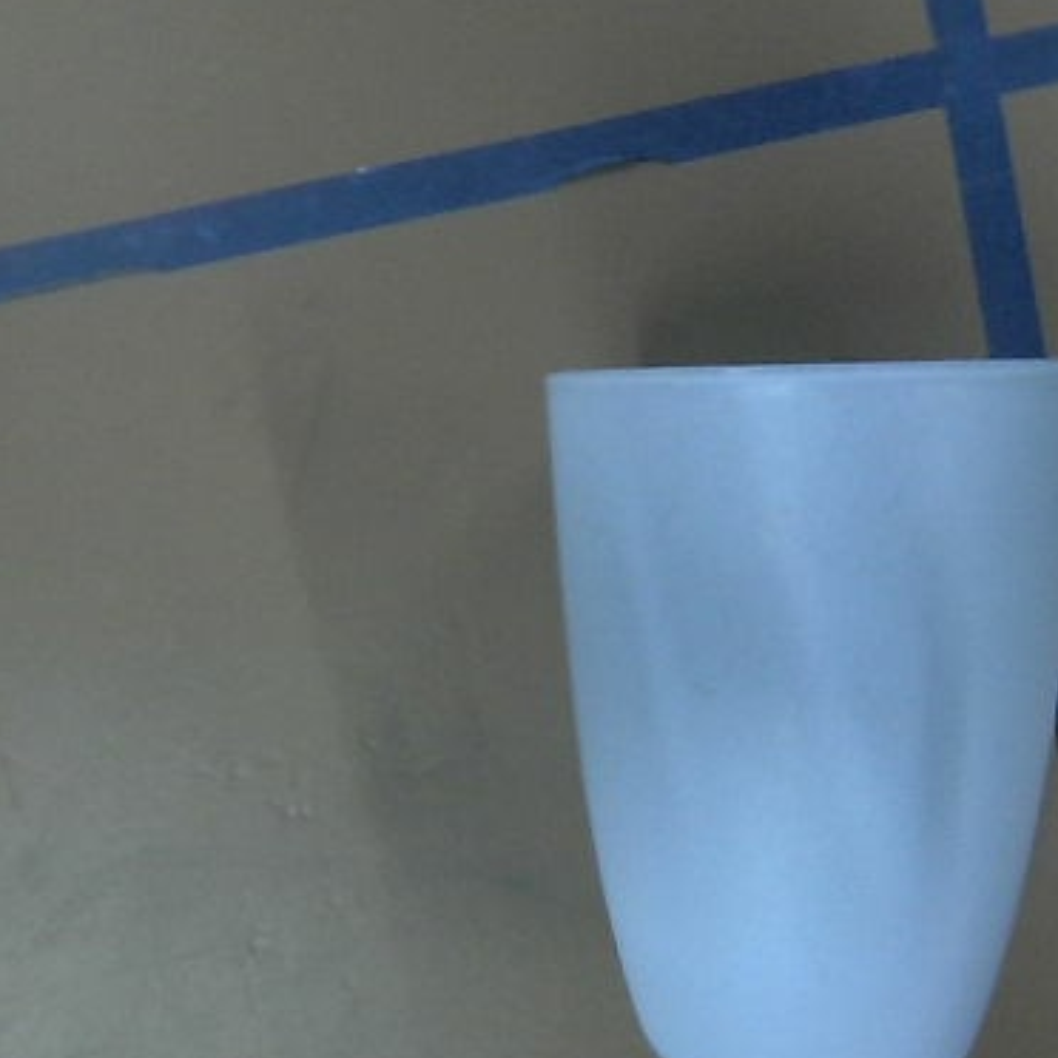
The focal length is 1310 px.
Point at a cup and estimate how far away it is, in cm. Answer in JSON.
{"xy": [817, 558], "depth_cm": 16.7}
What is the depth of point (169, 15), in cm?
22.0
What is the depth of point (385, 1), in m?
0.22
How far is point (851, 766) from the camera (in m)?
0.17
